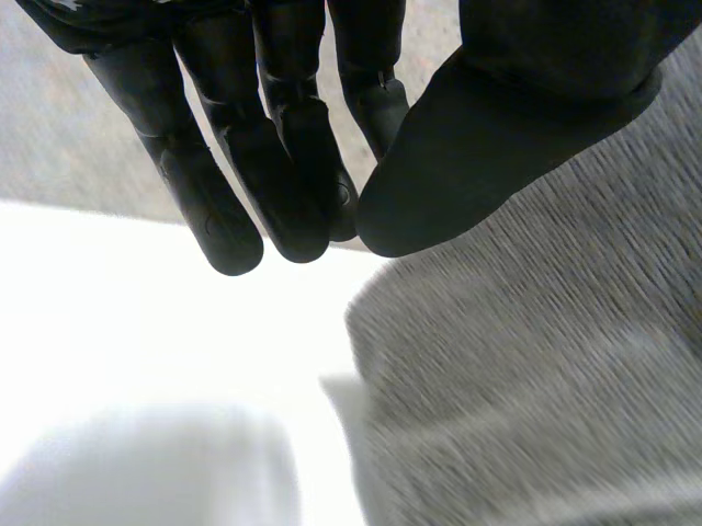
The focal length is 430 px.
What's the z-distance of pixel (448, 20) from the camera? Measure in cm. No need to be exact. roughly 62 cm
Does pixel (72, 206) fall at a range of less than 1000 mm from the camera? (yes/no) yes
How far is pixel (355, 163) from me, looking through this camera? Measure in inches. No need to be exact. roughly 26 in
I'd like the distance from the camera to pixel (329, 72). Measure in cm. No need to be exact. roughly 61 cm
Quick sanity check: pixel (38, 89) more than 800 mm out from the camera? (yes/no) no
